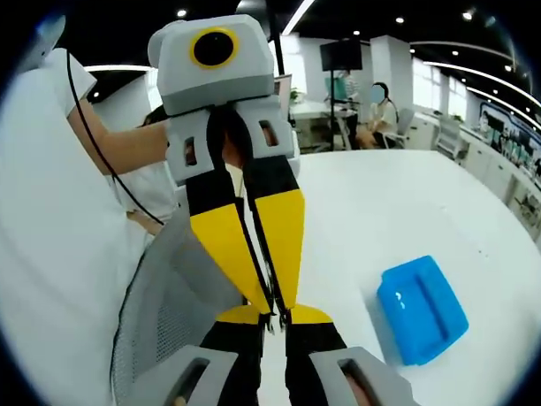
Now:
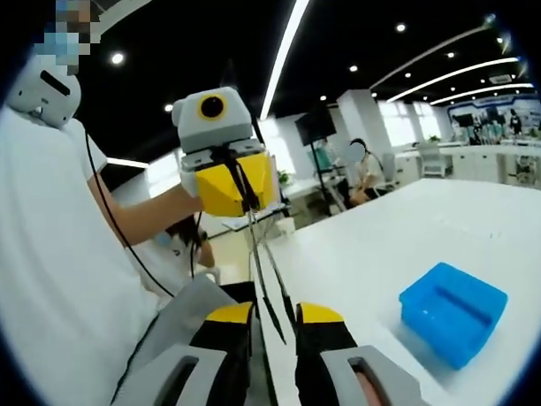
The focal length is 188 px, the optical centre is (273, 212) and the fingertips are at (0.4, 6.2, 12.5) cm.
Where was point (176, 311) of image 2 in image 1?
[163, 249]
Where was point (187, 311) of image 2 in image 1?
[175, 246]
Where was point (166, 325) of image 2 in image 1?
[155, 266]
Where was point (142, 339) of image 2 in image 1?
[131, 282]
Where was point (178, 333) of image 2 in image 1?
[167, 272]
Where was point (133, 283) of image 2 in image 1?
[118, 224]
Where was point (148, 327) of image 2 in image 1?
[137, 268]
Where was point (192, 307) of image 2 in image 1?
[180, 241]
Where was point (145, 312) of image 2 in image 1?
[132, 258]
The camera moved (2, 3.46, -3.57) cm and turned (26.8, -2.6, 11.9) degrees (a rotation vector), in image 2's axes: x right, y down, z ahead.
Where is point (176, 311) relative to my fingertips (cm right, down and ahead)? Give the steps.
Same point in image 1: (163, 249)
Lens distortion: too large to triangulate
Depth by eye ≈ 22.8 cm
Right of the camera ≈ -14.8 cm
Down from the camera ≈ 15.0 cm
Offset = (right, down, depth) - fingertips = (-14.8, 15.0, 22.8) - (0.4, 6.2, 12.5) = (-15.2, 8.8, 10.3) cm
Between the fingers? no
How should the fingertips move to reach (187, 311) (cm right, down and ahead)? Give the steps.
Same point in image 1: (175, 246)
Lens distortion: too large to triangulate
Depth by eye ≈ 24.4 cm
Right of the camera ≈ -13.6 cm
Down from the camera ≈ 15.6 cm
Offset = (right, down, depth) - fingertips = (-13.6, 15.6, 24.4) - (0.4, 6.2, 12.5) = (-14.0, 9.4, 11.9) cm
Between the fingers? no
